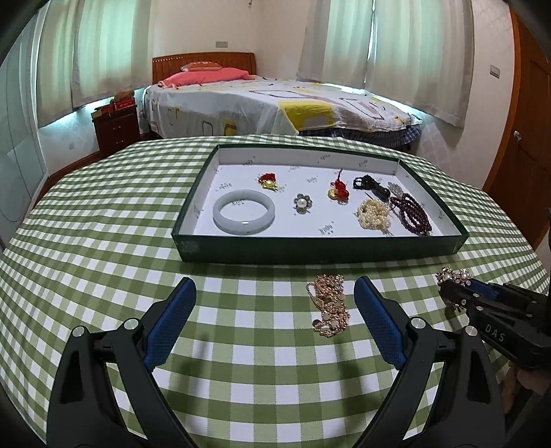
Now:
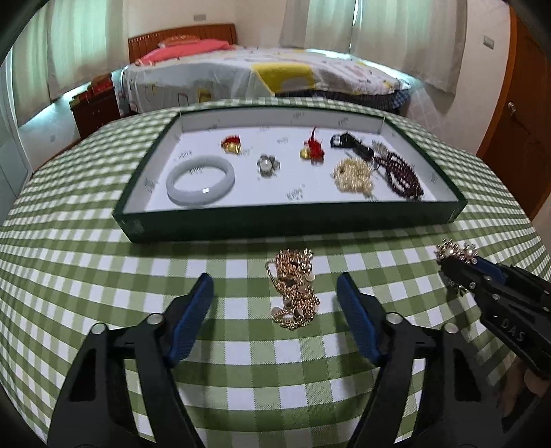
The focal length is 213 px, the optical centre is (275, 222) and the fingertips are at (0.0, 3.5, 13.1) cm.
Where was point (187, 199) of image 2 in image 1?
[235, 228]
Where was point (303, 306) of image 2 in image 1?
[337, 318]
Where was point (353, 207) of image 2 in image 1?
[374, 241]
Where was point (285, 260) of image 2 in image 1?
[322, 282]
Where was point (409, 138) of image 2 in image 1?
[420, 178]
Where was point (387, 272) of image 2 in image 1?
[401, 294]
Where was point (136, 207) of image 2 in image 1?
[187, 230]
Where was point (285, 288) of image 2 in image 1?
[323, 305]
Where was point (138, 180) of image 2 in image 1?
[189, 206]
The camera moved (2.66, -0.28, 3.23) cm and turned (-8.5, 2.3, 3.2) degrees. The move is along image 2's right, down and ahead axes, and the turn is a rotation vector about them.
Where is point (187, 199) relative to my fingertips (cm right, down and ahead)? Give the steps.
Same point in image 1: (235, 228)
Lens distortion: too large to triangulate
Depth ≈ 16.9 cm
Right of the camera ≈ -7.5 cm
Down from the camera ≈ -2.0 cm
From the fingertips = (right, down, depth) − fingertips = (-7.5, -2.0, 16.9) − (0.0, 3.5, 13.1) = (-7.5, -5.5, 3.8) cm
Would closing now pinch that exact spot? no
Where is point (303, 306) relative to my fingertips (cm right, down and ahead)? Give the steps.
Same point in image 1: (337, 318)
Lens distortion: too large to triangulate
Depth ≈ 11.8 cm
Right of the camera ≈ 1.6 cm
Down from the camera ≈ 4.9 cm
From the fingertips = (right, down, depth) − fingertips = (1.6, 4.9, 11.8) − (0.0, 3.5, 13.1) = (1.6, 1.4, -1.3) cm
Would closing now pinch that exact spot? maybe
